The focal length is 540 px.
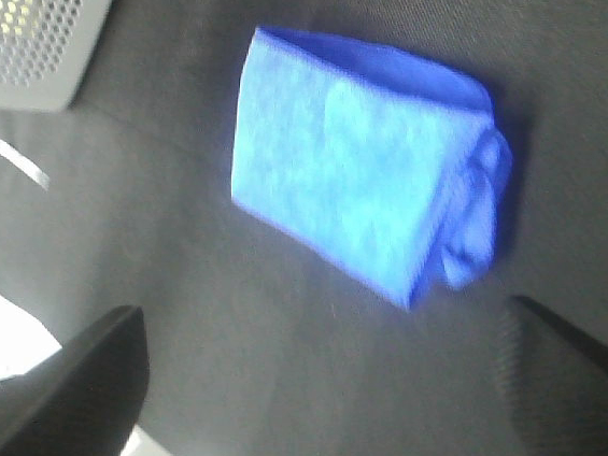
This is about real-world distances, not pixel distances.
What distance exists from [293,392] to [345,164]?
14.6 cm

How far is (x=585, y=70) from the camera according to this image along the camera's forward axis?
0.752 ft

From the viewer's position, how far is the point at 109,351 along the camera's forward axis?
101 mm

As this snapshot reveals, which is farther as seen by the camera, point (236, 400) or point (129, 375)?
point (236, 400)

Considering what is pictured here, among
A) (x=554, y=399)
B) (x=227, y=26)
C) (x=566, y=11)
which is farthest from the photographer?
(x=227, y=26)

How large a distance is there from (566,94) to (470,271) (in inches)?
3.55

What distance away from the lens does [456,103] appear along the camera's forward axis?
0.249 m

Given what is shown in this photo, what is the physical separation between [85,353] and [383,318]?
0.690ft

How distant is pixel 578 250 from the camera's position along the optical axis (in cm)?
23.1

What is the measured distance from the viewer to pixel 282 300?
1.093 ft

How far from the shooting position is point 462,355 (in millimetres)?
266

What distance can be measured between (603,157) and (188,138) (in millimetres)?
264

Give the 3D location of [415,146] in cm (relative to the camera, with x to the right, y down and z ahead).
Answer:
(5.3, -3.8, 25.2)

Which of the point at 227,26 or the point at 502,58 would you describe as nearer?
the point at 502,58

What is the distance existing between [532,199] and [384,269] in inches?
2.97

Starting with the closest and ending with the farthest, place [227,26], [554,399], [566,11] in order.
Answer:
[554,399] → [566,11] → [227,26]

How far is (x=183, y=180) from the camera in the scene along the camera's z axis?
0.390 metres

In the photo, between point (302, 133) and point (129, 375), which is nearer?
point (129, 375)

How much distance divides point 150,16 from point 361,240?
0.255 m

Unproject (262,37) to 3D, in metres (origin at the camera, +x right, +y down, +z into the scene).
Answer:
(-0.023, -0.106, 0.295)

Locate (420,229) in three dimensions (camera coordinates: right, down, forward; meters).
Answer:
(0.055, 0.001, 0.253)

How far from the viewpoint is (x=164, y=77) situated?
397 mm

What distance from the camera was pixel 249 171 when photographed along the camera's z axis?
311mm
